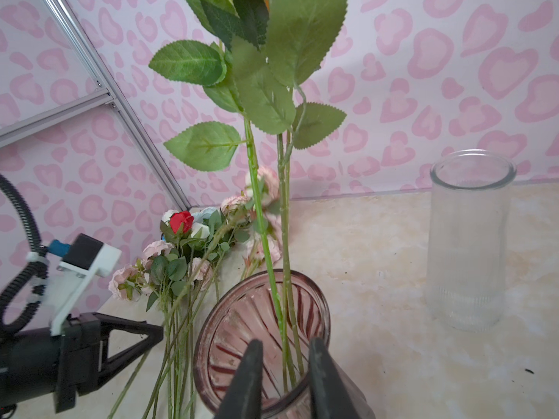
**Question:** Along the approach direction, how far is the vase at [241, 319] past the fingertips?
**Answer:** Approximately 8 cm.

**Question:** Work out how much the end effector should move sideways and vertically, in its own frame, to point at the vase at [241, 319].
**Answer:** Move the gripper 3 cm to the left and 8 cm down.

